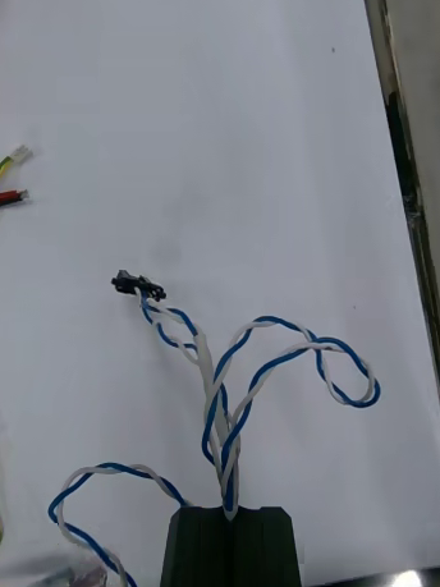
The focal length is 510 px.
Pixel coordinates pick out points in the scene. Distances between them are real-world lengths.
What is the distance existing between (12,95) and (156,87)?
4.4cm

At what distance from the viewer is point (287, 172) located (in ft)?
0.49

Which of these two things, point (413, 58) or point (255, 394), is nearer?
point (413, 58)

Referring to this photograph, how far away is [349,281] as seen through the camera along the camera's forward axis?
155mm

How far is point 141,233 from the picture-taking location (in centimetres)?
15.6

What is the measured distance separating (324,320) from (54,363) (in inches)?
3.48

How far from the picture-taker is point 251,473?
0.17 metres

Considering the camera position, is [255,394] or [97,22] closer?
[97,22]

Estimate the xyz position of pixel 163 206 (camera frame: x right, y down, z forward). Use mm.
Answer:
(-17, -26, 153)

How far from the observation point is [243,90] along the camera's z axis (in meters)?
0.14

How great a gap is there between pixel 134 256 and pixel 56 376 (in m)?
0.05

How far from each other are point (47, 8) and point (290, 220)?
0.09 m

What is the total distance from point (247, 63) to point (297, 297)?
71mm

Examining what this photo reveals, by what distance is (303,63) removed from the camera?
5.59 inches

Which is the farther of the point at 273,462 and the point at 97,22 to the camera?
the point at 273,462

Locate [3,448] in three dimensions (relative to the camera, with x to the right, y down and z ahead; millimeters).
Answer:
(-74, 53, 175)

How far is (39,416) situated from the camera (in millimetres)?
171

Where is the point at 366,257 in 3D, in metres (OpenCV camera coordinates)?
(0.045, -0.011, 0.153)

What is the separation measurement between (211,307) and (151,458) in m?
0.06

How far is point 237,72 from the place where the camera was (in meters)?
0.14

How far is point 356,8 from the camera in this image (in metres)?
0.14
